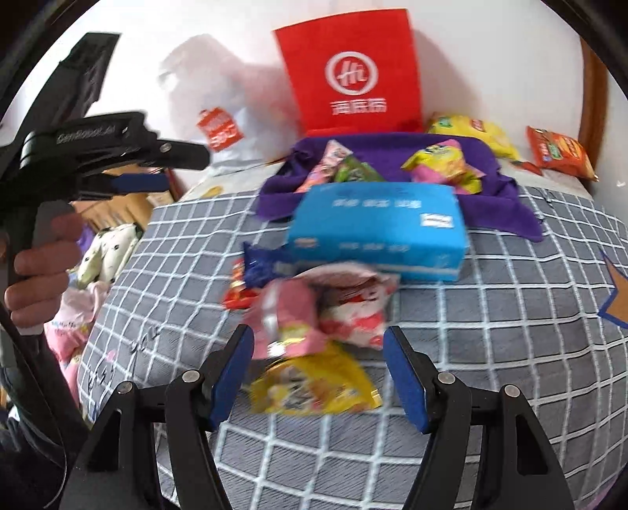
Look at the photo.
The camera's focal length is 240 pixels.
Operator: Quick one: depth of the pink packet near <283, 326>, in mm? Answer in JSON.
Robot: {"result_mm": 153}
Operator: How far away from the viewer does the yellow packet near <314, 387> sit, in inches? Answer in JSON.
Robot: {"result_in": 5.2}
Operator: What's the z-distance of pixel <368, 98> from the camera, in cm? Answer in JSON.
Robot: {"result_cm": 33.7}
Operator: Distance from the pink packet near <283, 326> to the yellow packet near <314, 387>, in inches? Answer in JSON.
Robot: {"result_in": 1.7}
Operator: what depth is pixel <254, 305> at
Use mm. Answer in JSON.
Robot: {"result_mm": 173}
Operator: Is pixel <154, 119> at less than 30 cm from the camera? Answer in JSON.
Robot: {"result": false}
